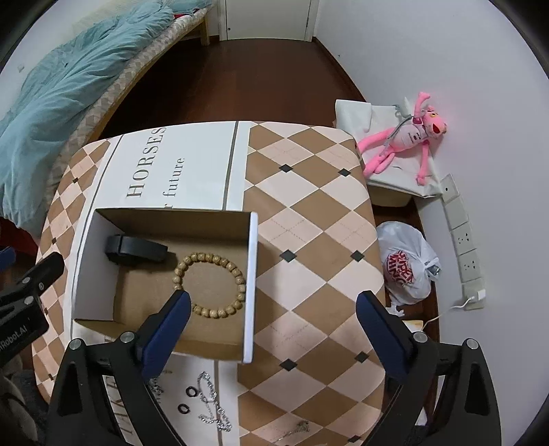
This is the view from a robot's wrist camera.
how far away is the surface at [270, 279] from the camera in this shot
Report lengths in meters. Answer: 0.225 m
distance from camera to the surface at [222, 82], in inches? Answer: 42.0 in
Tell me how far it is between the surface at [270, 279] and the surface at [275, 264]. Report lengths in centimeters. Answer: 1.8 cm
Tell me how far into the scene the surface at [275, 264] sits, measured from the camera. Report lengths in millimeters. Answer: 231 mm
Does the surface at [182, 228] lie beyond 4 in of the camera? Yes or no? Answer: yes
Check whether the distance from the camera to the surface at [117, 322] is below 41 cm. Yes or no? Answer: yes
